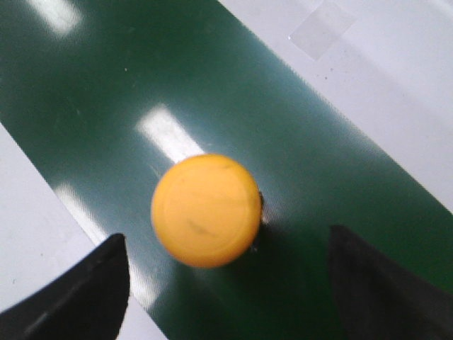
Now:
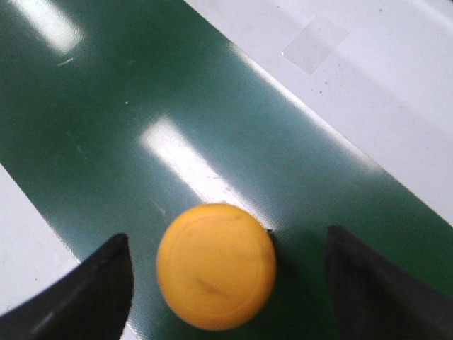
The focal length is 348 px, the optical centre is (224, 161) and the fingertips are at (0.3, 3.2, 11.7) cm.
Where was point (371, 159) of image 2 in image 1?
[371, 142]
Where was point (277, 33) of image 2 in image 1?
[284, 17]
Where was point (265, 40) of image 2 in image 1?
[273, 23]
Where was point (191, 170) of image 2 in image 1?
[187, 136]
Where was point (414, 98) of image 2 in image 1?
[417, 87]
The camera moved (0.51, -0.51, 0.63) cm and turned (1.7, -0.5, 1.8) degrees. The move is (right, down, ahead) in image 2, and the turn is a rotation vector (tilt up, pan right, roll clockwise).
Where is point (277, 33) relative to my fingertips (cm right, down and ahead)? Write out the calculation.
In image 1: (284, 17)
Lens distortion: small
Corrected for the turn = (284, 17) rotated by (-1.7, 0.5, -1.8) degrees = (282, 27)
Parallax in y = 27 - 33 = -6 px, too small to triangulate
Depth by eye ~ 28.6 cm
Right of the camera = (x - centre x) * depth / focal length = (277 - 224) * 28.6 / 348 = 4.4 cm
Down from the camera = (y - centre y) * depth / focal length = (33 - 161) * 28.6 / 348 = -10.5 cm
Offset = (right, down, depth) - fingertips = (4.4, -10.5, 28.6) - (0.3, 3.2, 11.7) = (4.1, -13.7, 16.9) cm
Would closing now pinch that exact spot? no
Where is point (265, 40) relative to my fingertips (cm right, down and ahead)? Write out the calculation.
In image 1: (273, 23)
Lens distortion: small
Corrected for the turn = (273, 23) rotated by (-1.7, 0.5, -1.8) degrees = (271, 33)
Parallax in y = 33 - 40 = -7 px, too small to triangulate
Depth by eye ~ 28.6 cm
Right of the camera = (x - centre x) * depth / focal length = (265 - 224) * 28.6 / 348 = 3.4 cm
Down from the camera = (y - centre y) * depth / focal length = (40 - 161) * 28.6 / 348 = -9.9 cm
Offset = (right, down, depth) - fingertips = (3.4, -9.9, 28.6) - (0.3, 3.2, 11.7) = (3.1, -13.1, 16.9) cm
Would closing now pinch that exact spot? no
